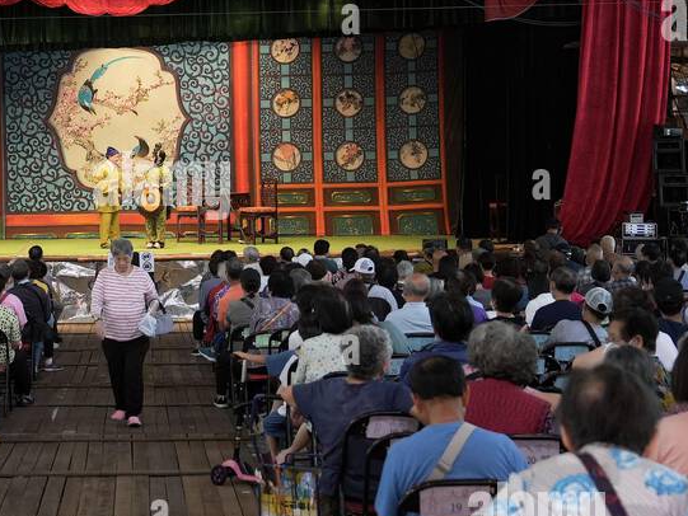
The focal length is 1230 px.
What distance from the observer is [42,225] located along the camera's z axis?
18.9 metres

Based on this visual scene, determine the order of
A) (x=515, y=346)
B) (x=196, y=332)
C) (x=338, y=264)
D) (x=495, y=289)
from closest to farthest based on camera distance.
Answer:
(x=515, y=346) < (x=495, y=289) < (x=196, y=332) < (x=338, y=264)

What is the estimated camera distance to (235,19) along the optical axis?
17.0 m

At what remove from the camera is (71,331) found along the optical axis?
1271cm

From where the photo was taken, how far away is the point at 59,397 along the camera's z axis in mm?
9230

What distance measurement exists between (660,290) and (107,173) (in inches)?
408

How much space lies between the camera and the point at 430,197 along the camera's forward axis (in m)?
19.3

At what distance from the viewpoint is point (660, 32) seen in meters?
15.4

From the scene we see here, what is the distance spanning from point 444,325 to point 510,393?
68 cm

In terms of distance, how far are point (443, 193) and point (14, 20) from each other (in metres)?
7.00

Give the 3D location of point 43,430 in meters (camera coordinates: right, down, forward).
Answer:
(-1.98, 1.14, 7.98)

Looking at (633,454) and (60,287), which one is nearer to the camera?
(633,454)

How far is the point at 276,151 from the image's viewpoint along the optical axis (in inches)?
762

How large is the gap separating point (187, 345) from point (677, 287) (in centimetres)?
644

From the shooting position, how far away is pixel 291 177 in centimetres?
1934

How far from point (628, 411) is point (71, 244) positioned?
15.1 metres

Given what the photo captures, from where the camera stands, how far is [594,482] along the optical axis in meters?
2.32

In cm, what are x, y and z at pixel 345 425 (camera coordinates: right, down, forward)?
(0, 60, 448)

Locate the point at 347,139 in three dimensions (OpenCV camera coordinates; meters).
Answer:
(0.04, -1.86, 19.40)

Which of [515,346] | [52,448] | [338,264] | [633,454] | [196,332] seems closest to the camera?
[633,454]

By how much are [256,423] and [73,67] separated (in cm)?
1298

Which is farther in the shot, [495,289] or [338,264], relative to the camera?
[338,264]

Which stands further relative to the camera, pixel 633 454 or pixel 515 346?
pixel 515 346
